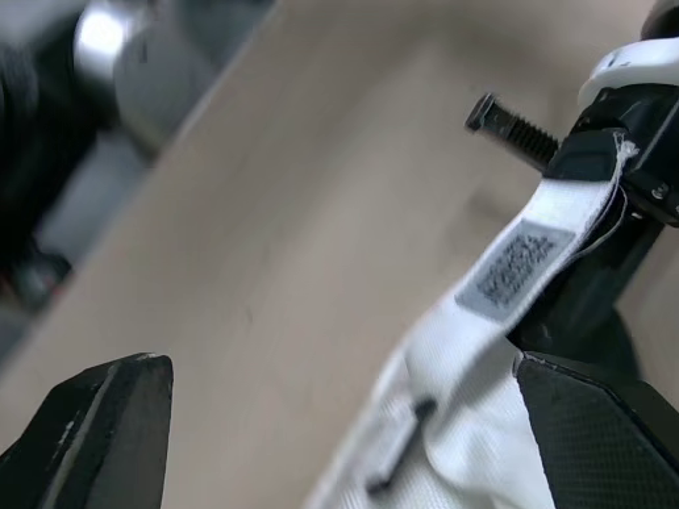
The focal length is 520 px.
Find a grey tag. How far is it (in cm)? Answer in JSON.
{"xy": [500, 283], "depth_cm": 17.8}
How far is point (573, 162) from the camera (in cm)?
17.4
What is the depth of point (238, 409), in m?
0.211
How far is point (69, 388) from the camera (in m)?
0.076
